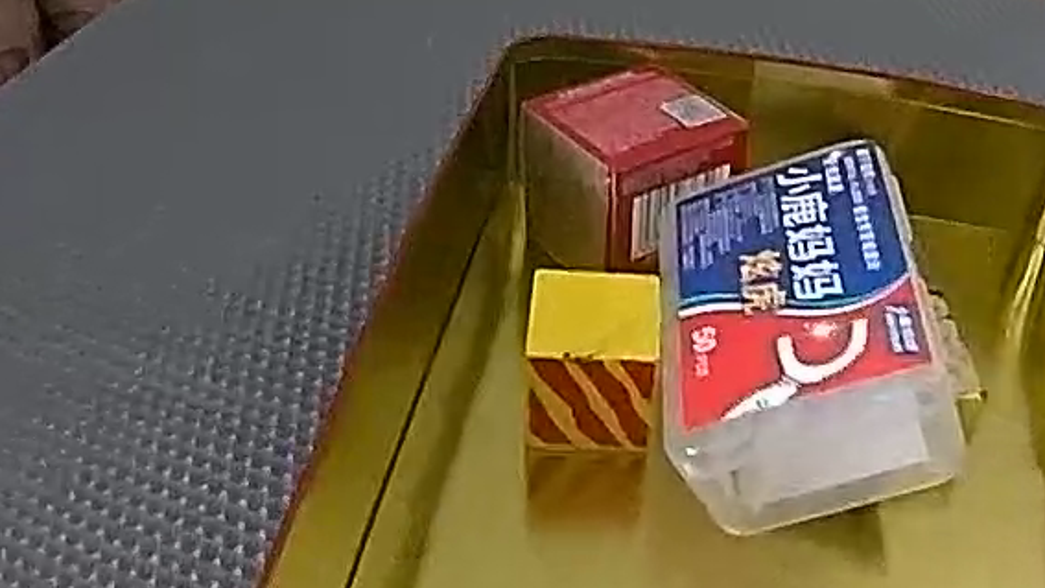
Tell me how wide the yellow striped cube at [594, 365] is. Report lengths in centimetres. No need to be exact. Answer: Approx. 3 centimetres.
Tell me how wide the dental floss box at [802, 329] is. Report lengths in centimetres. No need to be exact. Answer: Approx. 7 centimetres.
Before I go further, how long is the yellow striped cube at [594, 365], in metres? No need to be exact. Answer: Approx. 0.05 metres.
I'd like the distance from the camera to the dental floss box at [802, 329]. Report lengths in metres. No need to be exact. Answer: Approx. 0.25 metres.
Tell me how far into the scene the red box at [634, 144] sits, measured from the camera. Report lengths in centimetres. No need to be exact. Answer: Approx. 29 centimetres.
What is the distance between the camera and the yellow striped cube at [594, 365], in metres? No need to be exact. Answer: Approx. 0.26 metres.
